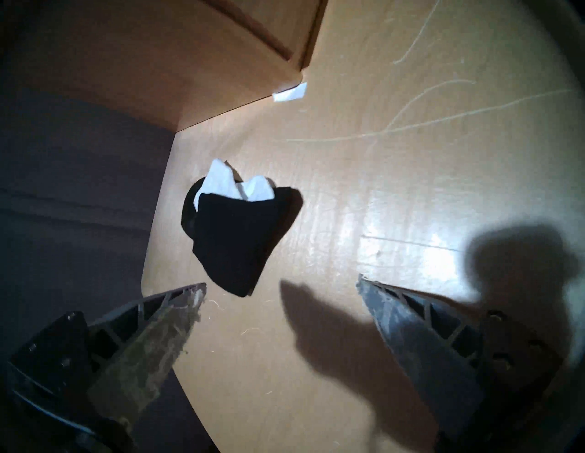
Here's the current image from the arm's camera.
### If you measured straight from the spot at pixel x=256, y=199 to the socks at pixel x=234, y=234 with a ruler, what would you get? Round it.
roughly 4 centimeters

### Which object has the greater depth, the spot at pixel x=136, y=237 or the socks at pixel x=234, y=234?
the spot at pixel x=136, y=237

### Along the viewing direction, how far away is the spot at pixel x=284, y=144? Round it.
roughly 18 centimeters

